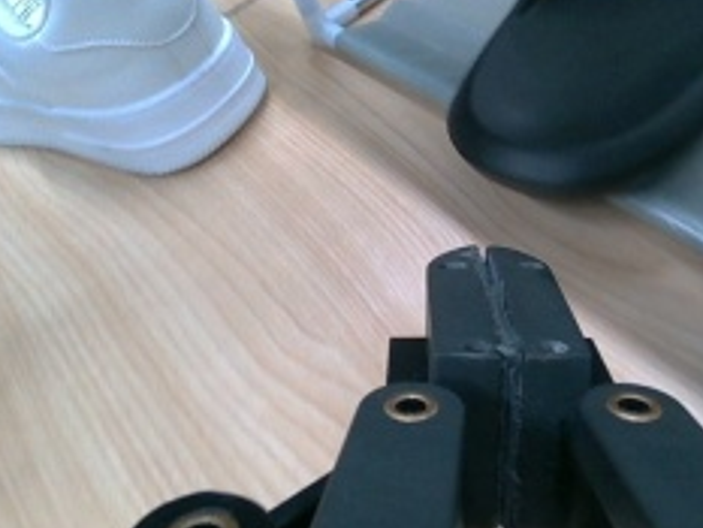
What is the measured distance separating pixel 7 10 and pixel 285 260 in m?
0.16

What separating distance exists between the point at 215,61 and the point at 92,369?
13.9 centimetres

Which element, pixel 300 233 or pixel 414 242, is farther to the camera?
pixel 300 233

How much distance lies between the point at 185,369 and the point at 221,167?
10.5cm

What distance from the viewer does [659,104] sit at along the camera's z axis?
0.20m

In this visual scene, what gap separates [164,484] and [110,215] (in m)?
0.14

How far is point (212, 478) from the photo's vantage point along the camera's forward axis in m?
0.21

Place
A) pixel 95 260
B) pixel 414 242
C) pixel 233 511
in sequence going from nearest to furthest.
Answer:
pixel 233 511
pixel 414 242
pixel 95 260

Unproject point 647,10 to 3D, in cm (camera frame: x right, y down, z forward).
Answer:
(10.4, -9.0, 22.0)

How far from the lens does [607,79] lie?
20.7cm

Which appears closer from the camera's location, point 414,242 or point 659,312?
point 659,312

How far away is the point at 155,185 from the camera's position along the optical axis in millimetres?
318

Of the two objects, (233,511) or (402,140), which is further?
(402,140)

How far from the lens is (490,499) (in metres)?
0.08

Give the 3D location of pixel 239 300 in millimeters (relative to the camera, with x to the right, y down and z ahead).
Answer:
(-41, 14, 255)

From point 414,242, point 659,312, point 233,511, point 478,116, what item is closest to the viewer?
point 233,511

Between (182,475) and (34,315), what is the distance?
0.381 feet

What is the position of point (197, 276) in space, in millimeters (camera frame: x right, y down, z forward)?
(-60, 5, 271)

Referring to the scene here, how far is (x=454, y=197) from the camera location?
0.820 feet

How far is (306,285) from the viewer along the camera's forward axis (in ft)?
0.81

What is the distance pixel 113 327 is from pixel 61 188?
10.7 centimetres

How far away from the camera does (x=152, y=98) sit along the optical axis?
0.950ft

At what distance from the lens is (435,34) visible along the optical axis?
1.012 feet
